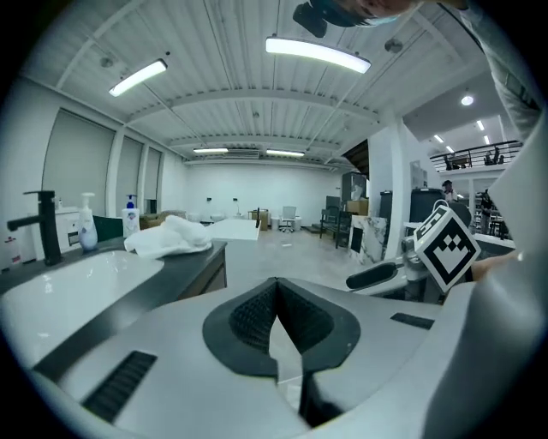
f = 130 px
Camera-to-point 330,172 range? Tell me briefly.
Maybe 16.1 ft.
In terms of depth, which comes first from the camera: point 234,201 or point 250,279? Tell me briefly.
Point 250,279 is the nearer one.
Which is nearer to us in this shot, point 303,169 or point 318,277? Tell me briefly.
Going with point 318,277.
